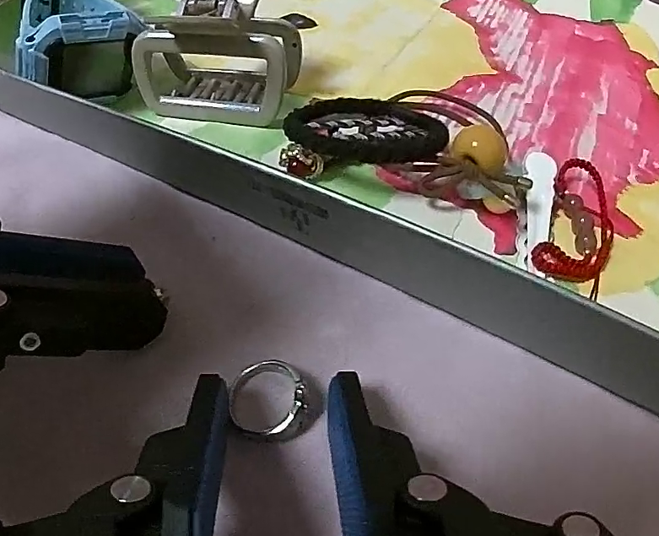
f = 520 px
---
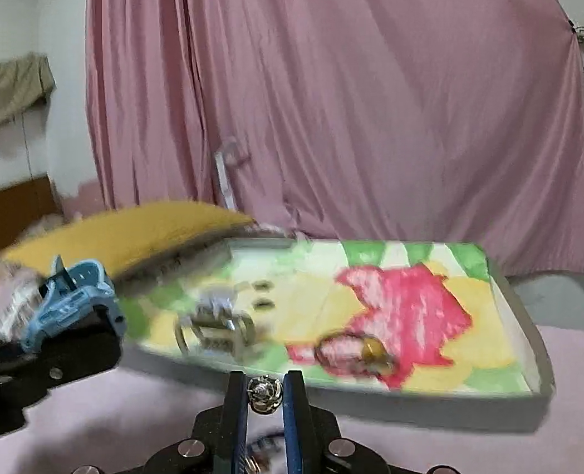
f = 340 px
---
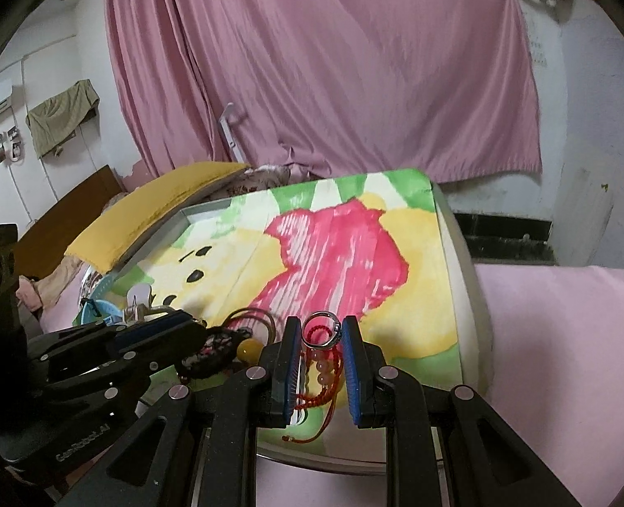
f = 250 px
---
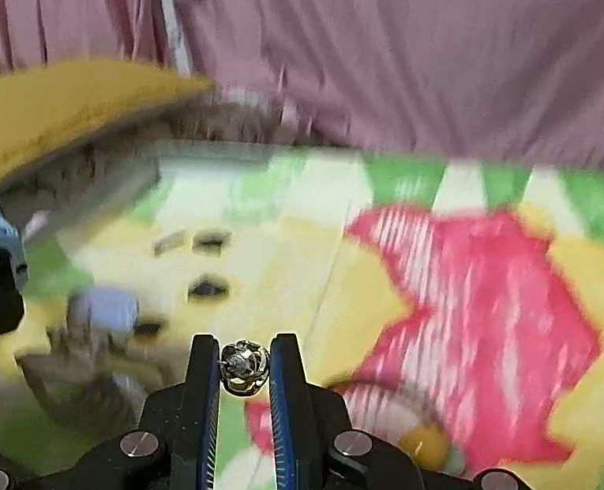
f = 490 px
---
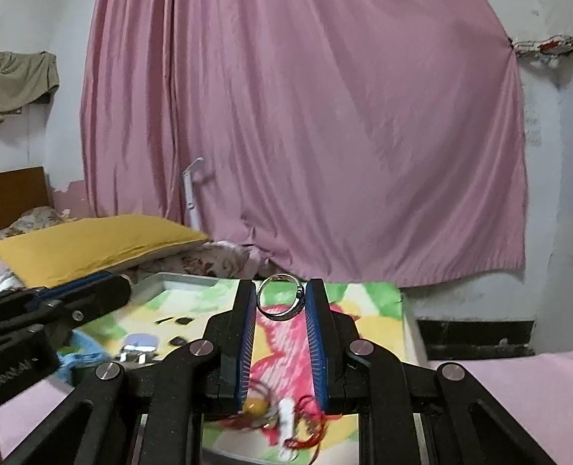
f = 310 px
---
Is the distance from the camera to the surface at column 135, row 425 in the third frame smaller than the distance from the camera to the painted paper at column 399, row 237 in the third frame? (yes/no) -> Yes.
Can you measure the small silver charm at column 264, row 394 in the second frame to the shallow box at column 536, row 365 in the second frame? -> Around 20.3 cm.
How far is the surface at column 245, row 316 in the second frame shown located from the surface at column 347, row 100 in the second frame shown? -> They're about 116.8 cm apart.
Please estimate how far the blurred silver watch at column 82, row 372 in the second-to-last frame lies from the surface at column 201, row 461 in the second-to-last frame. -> 10.5 cm or so.
